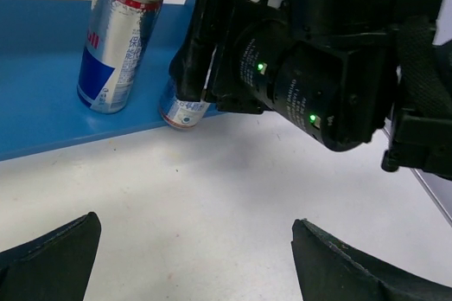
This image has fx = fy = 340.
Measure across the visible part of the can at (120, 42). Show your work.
True size ≈ 4.8 cm
Endpoints: (87, 36), (145, 47)
Size in the image = √((145 − 87)² + (47 − 36)²) = 59 px
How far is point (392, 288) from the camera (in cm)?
7.5
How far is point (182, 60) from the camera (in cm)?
28.0
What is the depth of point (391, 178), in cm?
55.3
